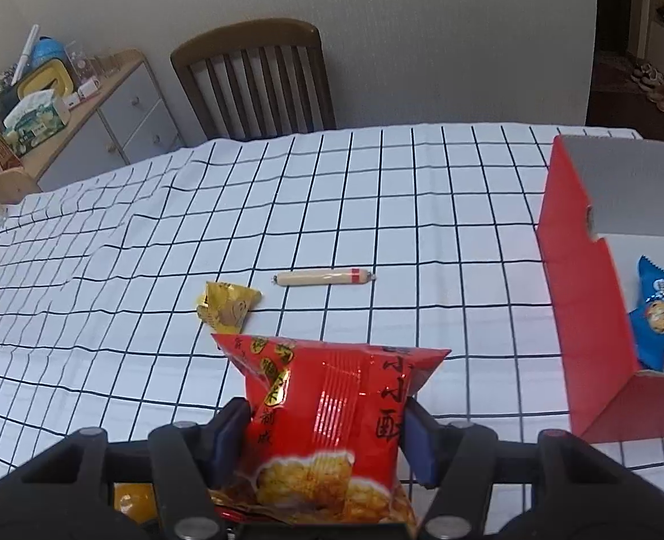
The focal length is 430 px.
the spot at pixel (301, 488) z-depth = 110 mm.
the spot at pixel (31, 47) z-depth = 878 mm.
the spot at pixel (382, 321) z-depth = 345 mm.
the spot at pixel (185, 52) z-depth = 1038 mm.
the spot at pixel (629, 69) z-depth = 2076 mm.
